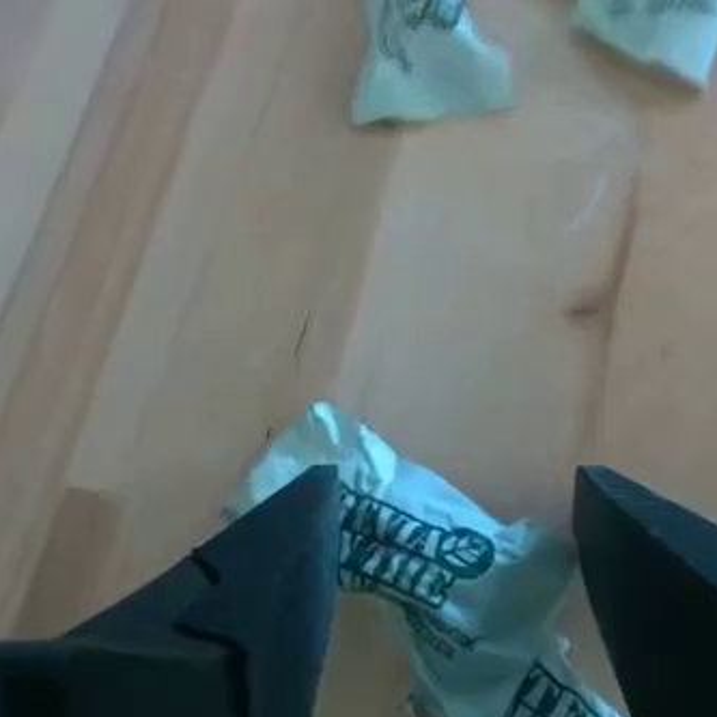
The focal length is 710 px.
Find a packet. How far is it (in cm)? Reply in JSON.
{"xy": [468, 573], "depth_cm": 10.5}
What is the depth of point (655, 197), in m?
0.126
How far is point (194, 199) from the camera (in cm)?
13.8
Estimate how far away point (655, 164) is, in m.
0.128
